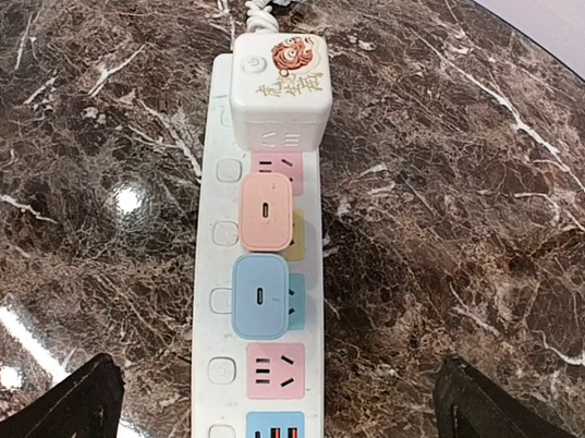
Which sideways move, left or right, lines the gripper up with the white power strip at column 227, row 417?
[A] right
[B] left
[B]
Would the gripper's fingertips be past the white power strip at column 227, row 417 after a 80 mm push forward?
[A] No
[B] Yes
[B]
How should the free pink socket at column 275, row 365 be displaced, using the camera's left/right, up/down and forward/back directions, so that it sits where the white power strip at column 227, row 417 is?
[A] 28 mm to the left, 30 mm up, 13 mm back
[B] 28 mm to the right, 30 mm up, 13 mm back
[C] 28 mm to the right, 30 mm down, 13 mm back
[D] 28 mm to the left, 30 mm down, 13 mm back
[D]
